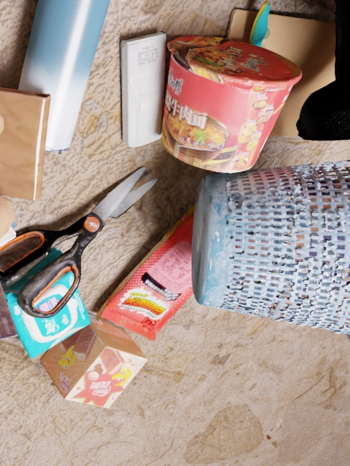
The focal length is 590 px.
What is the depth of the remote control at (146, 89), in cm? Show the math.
Edge pixels: (142, 36), (142, 145)
True size across the line of sight: about 12.0 cm
Apparent size = 145 - 36 = 109 px
Distance from the camera = focal length * true size / apparent size = 590 * 12.0 / 109 = 65.0 cm
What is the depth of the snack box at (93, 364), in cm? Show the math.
Edge pixels: (60, 393), (131, 338)
True size across the line of sight: about 12.3 cm
Apparent size = sqrt((131 - 60)^2 + (393 - 338)^2) = 90 px
Distance from the camera = focal length * true size / apparent size = 590 * 12.3 / 90 = 80.6 cm
